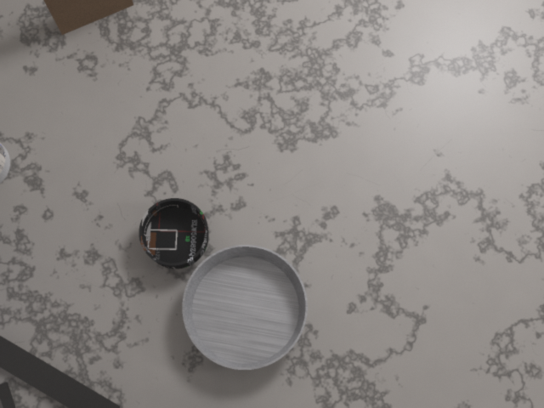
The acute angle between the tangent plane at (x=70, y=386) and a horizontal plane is 0 deg.
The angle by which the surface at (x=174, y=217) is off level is 0 deg.
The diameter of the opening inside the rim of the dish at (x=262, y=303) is 11 centimetres.
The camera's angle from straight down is 15 deg.
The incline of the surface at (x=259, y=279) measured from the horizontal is 0 deg.
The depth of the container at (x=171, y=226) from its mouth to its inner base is 2 centimetres.
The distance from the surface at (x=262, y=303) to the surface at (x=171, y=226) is 11 centimetres.
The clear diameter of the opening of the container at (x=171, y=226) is 6 centimetres.
